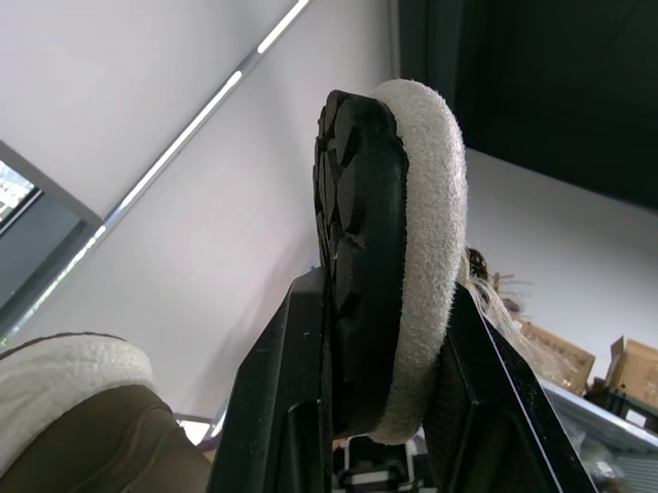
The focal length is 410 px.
1. Is the spot at pixel (x=349, y=367) or is the spot at pixel (x=27, y=377) the farther one from the camera?
The spot at pixel (x=27, y=377)
2. How far off is the white shoe at (x=397, y=256) from whoever took this picture (inches)?
2.6 inches
3. I wonder if the spot at pixel (x=390, y=299) is further away from the camera than the spot at pixel (x=52, y=58). Reply YES or NO.
NO
4. Report the point-to-point distance between the white shoe at (x=397, y=256) and the spot at pixel (x=27, y=377). I need it in inches.
7.3 inches
5. What's the spatial distance between the spot at pixel (x=390, y=299) and the spot at pixel (x=349, y=367) (inches)?
0.5 inches
